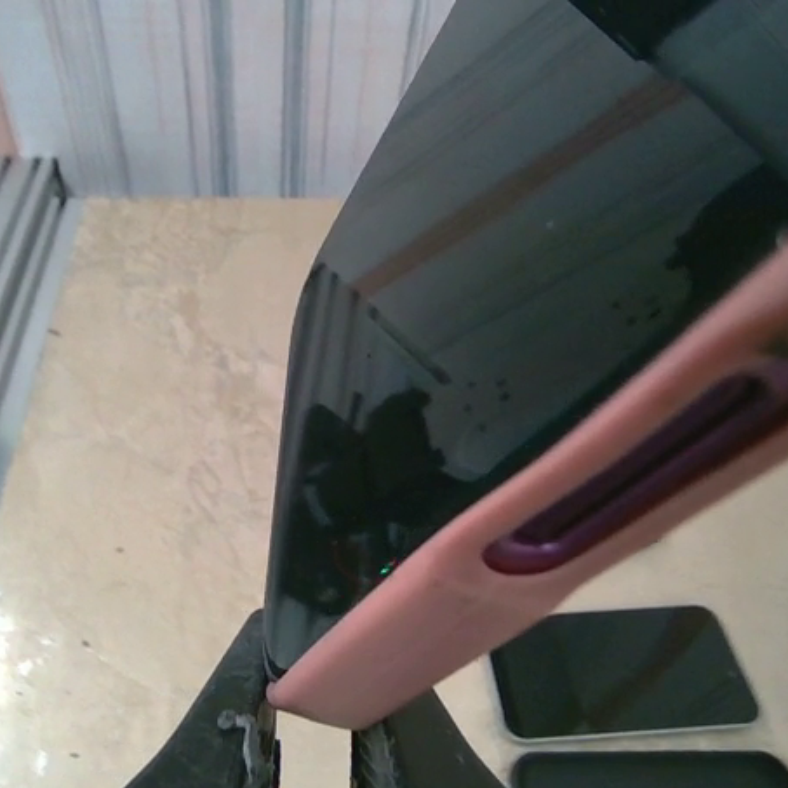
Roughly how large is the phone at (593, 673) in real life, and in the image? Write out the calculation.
Real span ≈ 14.3 cm
Edges: (496, 681), (737, 663)
Span in pixels = sqrt((737 - 496)^2 + (681 - 663)^2) = 242 px
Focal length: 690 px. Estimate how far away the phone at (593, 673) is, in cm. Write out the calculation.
Distance from the camera = focal length * real span / span in pixels = 690 * 14.3 / 242 = 40.8 cm
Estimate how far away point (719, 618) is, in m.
0.421
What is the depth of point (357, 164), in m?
0.735
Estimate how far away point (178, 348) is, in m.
0.547
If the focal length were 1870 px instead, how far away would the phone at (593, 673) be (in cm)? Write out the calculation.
Distance from the camera = focal length * real span / span in pixels = 1870 * 14.3 / 242 = 110.5 cm
